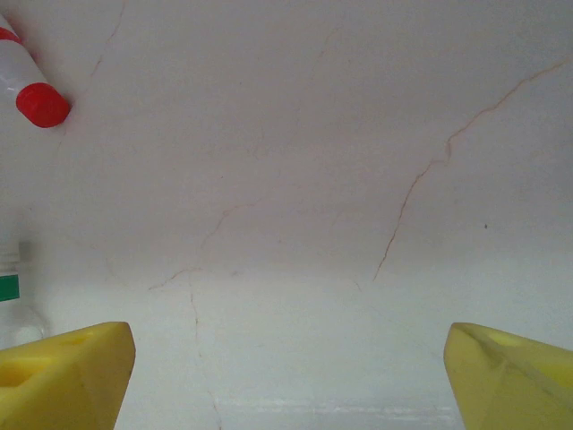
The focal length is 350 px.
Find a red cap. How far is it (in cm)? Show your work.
Location: (40, 103)
Edges: (28, 119), (56, 91)
Apparent size = √((56 - 28)² + (119 - 91)²) = 40 px
Actual size ≈ 2.9 cm
Distance = focal length · actual size / apparent size = 350 · 2.9 / 40 = 25.4 cm
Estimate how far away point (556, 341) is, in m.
0.17
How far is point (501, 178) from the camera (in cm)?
17.9
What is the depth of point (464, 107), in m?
0.19
